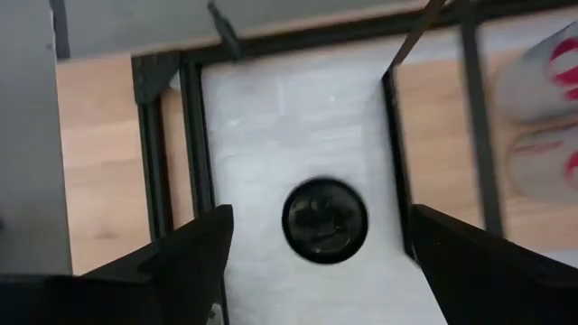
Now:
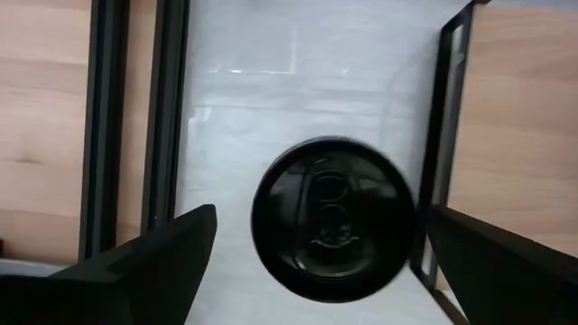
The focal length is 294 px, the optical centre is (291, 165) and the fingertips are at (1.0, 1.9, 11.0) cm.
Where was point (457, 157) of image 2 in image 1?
[411, 165]
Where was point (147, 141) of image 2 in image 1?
[193, 204]
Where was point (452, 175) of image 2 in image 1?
[410, 178]
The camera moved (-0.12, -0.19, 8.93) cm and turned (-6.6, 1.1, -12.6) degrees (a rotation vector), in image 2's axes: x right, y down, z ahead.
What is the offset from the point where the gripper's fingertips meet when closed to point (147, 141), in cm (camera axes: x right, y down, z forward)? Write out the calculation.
In image 1: (193, 204)
Lens distortion: small
Corrected for the turn = (193, 204) rotated by (6.6, -1.1, 12.6) degrees = (185, 147)
Disparity in x = 185 - 147 = 38 px
Pixels from centre = 185 - 291 = -106 px
Depth = (focal length · move right - pixels from centre · move ahead) / disparity = (294 · (-0.12) - (-106) · 8.93) / 38 = (-35.28 - (-946.58)) / 38 = 911.3 / 38 = 24.0 cm
Right of the camera ≈ -11.9 cm
Down from the camera ≈ -2.0 cm
Offset = (right, down, depth) - fingertips = (-11.9, -2.0, 24.0) - (1.0, 1.9, 11.0) = (-12.9, -3.9, 13.0) cm
Between the fingers? no
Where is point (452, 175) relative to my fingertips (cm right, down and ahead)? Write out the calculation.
In image 1: (410, 178)
Lens distortion: small
Corrected for the turn = (410, 178) rotated by (6.6, -1.1, 12.6) degrees = (401, 169)
Disparity in x = 401 - 452 = -51 px
Pixels from centre = 401 - 291 = 110 px
Depth = (focal length · move right - pixels from centre · move ahead) / disparity = (294 · (-0.12) - 110 · 8.93) / (-51) = (-35.28 - 982.3) / (-51) = -1017.58 / (-51) = 20.0 cm
Right of the camera = (x - centre x) · depth / focal length = (452 - 291) · 20.0 / 294 = 11.0 cm
Down from the camera = (y - centre y) · depth / focal length = (175 - 165) · 20.0 / 294 = 0.7 cm
Offset = (right, down, depth) - fingertips = (11.0, 0.7, 20.0) - (1.0, 1.9, 11.0) = (10.0, -1.2, 9.0) cm
Between the fingers? no
